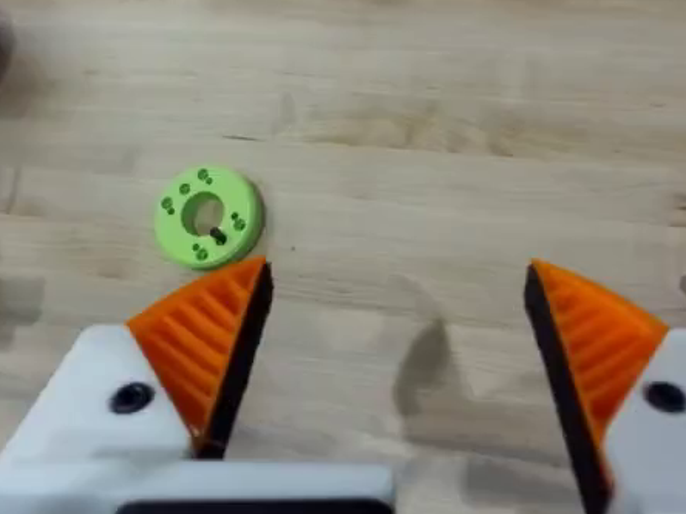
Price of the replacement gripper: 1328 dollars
distance camera the point at column 538, row 457
I need it in mm.

roughly 387 mm

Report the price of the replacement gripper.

The replacement gripper costs 1328 dollars.

If you measured straight from the point at column 394, row 439 to the point at column 563, row 243 with a ruler, what would you get in mm?

roughly 192 mm

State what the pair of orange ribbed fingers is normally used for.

Gripping and picking up objects

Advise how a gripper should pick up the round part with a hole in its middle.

Grip it gently by its outer edges

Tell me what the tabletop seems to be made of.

The tabletop seems to be made of light-coloured wood.

Please give distance of the point at column 521, row 77 from the lime-green disc at pixel column 206, row 216. I need it in mm.

roughly 286 mm

